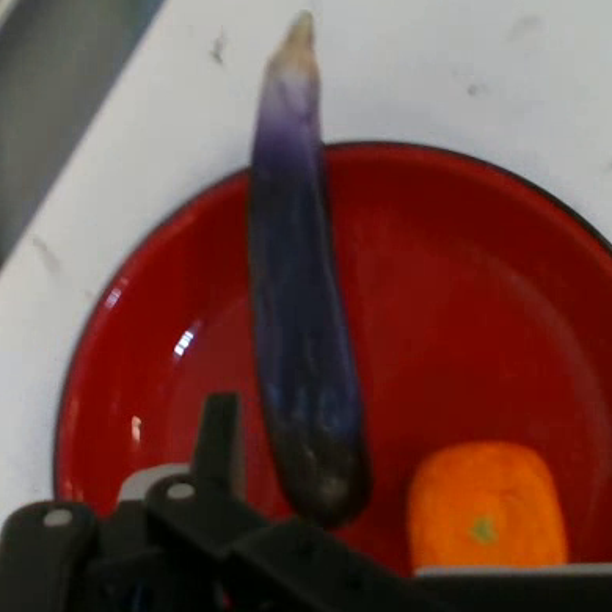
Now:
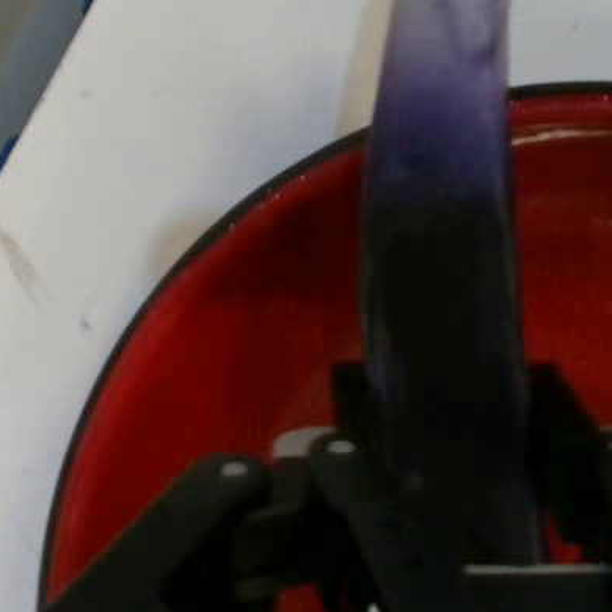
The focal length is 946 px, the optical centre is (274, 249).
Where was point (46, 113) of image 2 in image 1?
[70, 173]
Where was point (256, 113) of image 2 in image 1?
[194, 171]
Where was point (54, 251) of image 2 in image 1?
[70, 253]
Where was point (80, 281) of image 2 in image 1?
[86, 270]
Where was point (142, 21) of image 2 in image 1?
[129, 119]
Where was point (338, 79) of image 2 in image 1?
[242, 150]
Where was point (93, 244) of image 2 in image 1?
[94, 247]
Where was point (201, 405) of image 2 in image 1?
[153, 329]
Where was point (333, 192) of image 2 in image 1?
[228, 202]
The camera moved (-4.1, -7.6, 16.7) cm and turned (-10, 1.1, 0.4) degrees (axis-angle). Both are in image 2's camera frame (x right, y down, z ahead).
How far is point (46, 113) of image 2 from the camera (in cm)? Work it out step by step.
Match in image 1: (70, 173)
Lens distortion: small
Corrected for the turn = (70, 173) rotated by (10, -1.1, -0.4) degrees = (43, 4)
Shift in y = 4 − 113 = -109 px
Pixels from centre = 4 − 249 = -245 px
Depth = (focal length × move down − pixels from centre × move ahead) / shift = (946 × (-7.6) − (-245) × 16.7) / (-109) = (-7189.6 − (-4091.5)) / (-109) = -3098.1 / (-109) = 28.4 cm
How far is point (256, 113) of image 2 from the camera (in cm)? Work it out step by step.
Match in image 1: (194, 171)
Lens distortion: small
Corrected for the turn = (194, 171) rotated by (10, -1.1, -0.4) degrees = (172, 1)
Shift in y = 1 − 113 = -112 px
Pixels from centre = 1 − 249 = -248 px
Depth = (focal length × move down − pixels from centre × move ahead) / shift = (946 × (-7.6) − (-248) × 16.7) / (-112) = (-7189.6 − (-4141.6)) / (-112) = -3048 / (-112) = 27.2 cm
